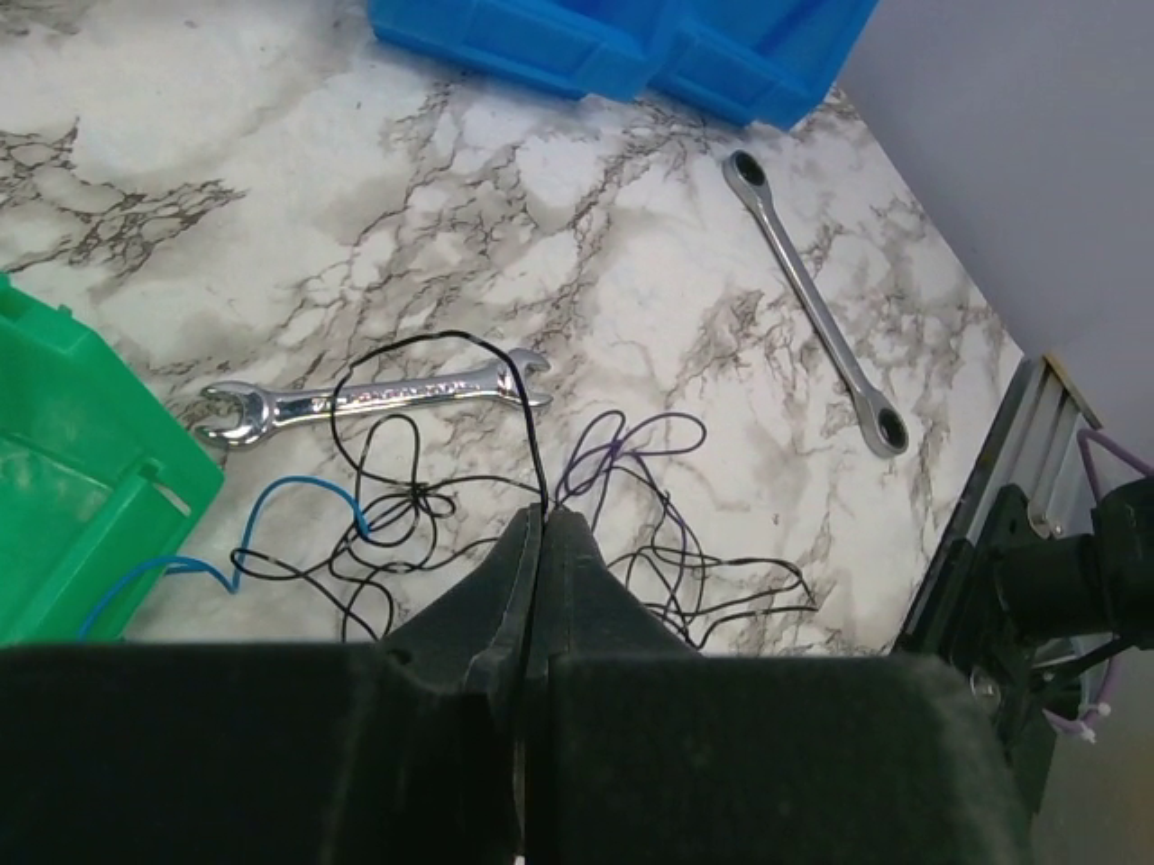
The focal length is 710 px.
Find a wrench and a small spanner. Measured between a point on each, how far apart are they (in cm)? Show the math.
Wrench: at (884, 427), depth ~ 47.7 cm
Small spanner: at (265, 409), depth ~ 25.3 cm
Difference across the image ~ 31.9 cm
Depth difference = 47.7 - 25.3 = 22.4 cm
Straight-line distance = sqrt(difference across the image**2 + depth difference**2) = sqrt(31.9**2 + 22.4**2) = 39.0 cm
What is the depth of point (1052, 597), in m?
0.439
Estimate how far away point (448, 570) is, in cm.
27.5
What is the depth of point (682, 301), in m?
0.408
